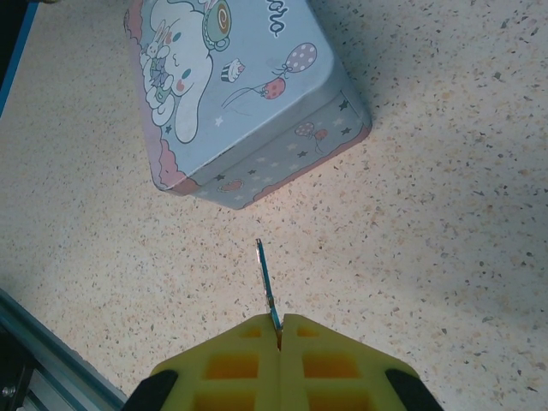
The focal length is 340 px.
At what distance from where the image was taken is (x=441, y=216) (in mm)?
187

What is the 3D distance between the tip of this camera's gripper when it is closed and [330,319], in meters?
0.124

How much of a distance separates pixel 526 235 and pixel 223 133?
6.44 inches

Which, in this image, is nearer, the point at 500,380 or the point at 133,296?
the point at 500,380

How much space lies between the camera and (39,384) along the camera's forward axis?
355mm

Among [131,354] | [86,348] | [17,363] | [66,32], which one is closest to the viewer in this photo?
[131,354]

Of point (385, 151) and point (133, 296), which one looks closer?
point (385, 151)

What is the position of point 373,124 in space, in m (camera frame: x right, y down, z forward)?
(0.065, -0.055, 0.219)

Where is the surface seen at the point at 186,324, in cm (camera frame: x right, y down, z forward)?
(-7.1, 9.2, 26.6)

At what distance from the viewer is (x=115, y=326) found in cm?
31.0

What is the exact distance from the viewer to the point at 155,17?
239mm

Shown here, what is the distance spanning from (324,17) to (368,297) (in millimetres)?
209

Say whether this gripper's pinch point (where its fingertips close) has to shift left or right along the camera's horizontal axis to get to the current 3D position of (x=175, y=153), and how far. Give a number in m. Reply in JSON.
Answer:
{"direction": "left", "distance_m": 0.061}

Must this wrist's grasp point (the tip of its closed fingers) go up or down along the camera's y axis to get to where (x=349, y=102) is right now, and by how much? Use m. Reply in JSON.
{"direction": "up", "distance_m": 0.092}

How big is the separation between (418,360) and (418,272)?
4.7 centimetres

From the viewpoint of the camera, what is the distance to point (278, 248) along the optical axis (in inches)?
9.34

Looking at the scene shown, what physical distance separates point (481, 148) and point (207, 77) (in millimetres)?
161

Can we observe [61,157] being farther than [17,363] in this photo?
Yes

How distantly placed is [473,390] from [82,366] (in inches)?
13.21

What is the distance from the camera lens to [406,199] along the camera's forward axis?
0.199 m

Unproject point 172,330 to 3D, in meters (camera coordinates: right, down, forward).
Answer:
(-0.084, 0.099, 0.273)

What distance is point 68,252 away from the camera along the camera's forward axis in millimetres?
377

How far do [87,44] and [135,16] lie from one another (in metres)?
0.263

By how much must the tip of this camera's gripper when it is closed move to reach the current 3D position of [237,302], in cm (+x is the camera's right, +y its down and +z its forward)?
(-2.9, 3.4, 15.3)

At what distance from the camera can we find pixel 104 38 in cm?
43.5

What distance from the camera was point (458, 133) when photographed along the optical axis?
191 mm

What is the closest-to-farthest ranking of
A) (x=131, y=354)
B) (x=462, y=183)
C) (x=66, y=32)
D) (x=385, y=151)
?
(x=462, y=183) < (x=385, y=151) < (x=131, y=354) < (x=66, y=32)
